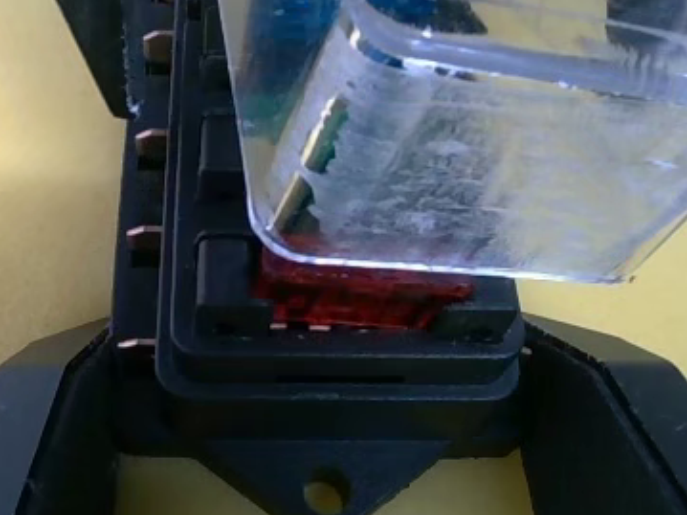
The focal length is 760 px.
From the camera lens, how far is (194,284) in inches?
3.00

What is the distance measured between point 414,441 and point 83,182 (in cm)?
5.9

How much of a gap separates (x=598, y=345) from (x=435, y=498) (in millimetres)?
27

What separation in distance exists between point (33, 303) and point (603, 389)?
0.225 feet

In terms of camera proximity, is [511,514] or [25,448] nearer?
[25,448]

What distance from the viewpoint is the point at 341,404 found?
7.9cm

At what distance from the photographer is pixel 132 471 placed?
8.9 centimetres

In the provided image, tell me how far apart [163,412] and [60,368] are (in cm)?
1.4

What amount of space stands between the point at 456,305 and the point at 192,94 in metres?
0.038

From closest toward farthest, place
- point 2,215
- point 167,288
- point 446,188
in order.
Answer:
point 446,188
point 167,288
point 2,215

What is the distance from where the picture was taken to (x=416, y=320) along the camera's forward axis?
79 mm

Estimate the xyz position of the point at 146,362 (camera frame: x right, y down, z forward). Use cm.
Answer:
(-2.2, 1.1, 8.1)

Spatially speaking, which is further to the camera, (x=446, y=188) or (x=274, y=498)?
(x=274, y=498)

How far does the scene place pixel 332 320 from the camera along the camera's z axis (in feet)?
0.252

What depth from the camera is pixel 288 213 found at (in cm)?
6.1

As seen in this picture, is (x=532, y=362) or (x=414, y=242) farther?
(x=532, y=362)

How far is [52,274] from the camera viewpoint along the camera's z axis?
0.323ft

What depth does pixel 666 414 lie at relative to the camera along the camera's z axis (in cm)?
7.1

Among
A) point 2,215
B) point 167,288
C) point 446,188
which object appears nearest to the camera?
point 446,188

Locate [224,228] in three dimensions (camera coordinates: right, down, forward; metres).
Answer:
(-0.012, -0.003, 0.078)

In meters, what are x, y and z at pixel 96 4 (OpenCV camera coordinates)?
(-0.027, -0.028, 0.082)

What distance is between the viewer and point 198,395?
0.075m
